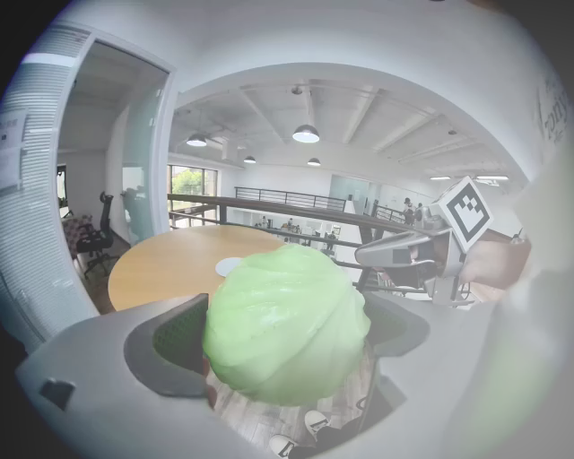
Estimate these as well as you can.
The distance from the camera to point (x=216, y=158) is 496 cm.
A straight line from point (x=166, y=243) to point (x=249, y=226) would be 63 cm long.
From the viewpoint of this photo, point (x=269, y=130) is 471 cm away.
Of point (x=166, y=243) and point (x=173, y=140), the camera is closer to point (x=166, y=243).
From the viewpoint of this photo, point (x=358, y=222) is 91 cm away.
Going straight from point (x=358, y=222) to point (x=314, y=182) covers 586 cm.
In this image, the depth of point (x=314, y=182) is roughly 627 cm.
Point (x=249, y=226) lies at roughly 114 cm from the camera.
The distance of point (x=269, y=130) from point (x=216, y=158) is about 255 cm.
